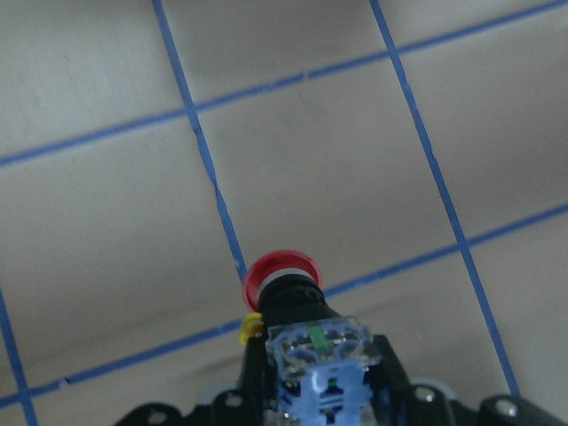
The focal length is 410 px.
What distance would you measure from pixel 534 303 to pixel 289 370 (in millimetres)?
433

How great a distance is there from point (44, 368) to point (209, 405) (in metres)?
0.389

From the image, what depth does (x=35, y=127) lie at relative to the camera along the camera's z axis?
43.6 centimetres

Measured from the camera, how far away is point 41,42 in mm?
446

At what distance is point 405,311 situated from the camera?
1.470 ft

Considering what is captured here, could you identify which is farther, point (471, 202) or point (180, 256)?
point (471, 202)

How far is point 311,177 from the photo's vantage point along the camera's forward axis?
45.4 cm

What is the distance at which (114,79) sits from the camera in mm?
448

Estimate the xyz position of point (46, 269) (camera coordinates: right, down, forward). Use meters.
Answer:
(-0.245, 0.058, 0.422)

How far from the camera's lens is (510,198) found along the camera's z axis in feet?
1.544

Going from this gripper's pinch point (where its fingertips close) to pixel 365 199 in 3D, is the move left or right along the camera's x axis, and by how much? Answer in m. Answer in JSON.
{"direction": "right", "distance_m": 0.076}

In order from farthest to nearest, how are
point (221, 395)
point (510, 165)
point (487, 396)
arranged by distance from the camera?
point (510, 165), point (487, 396), point (221, 395)

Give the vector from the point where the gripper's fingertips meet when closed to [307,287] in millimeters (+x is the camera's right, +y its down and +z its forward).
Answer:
(-1, -21, 44)

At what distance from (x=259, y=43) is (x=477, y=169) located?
0.936 ft

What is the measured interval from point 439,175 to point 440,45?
0.154 metres

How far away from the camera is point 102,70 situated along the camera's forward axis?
448 millimetres

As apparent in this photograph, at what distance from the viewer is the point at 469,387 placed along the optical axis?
0.445 m

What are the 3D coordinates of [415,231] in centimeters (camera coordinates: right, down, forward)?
(14.4, 2.0, 45.8)

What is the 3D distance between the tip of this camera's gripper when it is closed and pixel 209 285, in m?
0.289

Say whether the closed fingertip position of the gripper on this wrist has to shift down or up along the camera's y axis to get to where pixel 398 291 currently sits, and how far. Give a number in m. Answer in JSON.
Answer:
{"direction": "down", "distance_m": 0.028}

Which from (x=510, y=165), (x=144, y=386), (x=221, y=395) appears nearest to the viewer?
(x=221, y=395)

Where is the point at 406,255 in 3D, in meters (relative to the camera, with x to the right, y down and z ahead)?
(0.133, 0.046, 0.454)

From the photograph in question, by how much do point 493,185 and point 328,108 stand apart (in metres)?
0.208

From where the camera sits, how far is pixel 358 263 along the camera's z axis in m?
0.449

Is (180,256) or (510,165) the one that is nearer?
(180,256)

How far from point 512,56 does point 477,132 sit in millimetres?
106

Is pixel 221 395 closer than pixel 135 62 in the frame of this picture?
Yes
